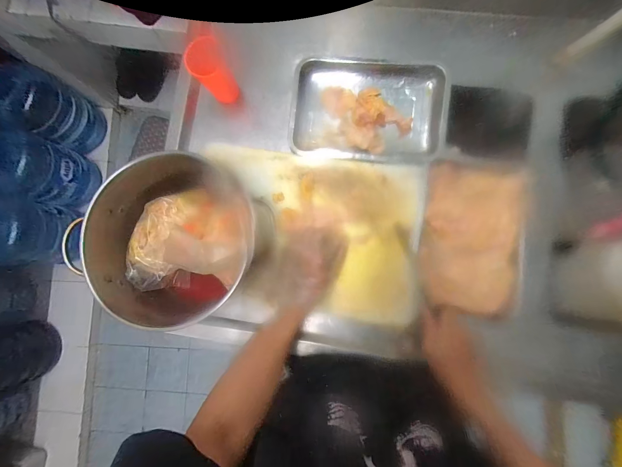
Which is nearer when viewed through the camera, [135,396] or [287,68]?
[287,68]

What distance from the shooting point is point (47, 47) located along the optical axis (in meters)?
1.113

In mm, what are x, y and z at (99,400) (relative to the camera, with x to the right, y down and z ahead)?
(-987, 779, 1373)

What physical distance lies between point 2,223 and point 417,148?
1396 millimetres

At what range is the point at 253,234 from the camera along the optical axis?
58.0 centimetres

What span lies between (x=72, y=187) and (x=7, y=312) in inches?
21.60

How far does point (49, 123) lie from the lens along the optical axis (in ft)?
3.783

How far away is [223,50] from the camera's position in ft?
1.963

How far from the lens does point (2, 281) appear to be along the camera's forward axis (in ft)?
3.724

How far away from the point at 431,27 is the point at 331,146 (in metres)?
0.303

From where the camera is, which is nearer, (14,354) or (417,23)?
(417,23)

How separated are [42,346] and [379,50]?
175.9 cm

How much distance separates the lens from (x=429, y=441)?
29.1 cm

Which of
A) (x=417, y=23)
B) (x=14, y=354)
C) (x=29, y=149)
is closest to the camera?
(x=417, y=23)

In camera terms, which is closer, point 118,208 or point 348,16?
point 118,208

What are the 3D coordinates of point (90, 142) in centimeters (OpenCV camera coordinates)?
(-100.7, -41.5, 134.1)

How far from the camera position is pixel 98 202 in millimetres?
428

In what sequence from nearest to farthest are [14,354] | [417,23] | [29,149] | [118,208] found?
1. [118,208]
2. [417,23]
3. [29,149]
4. [14,354]

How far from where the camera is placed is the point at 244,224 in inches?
22.60

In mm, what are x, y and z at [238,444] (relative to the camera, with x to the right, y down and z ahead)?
(-83, 241, 335)

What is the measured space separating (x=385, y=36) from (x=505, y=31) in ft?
0.778

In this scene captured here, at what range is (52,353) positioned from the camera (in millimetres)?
1344
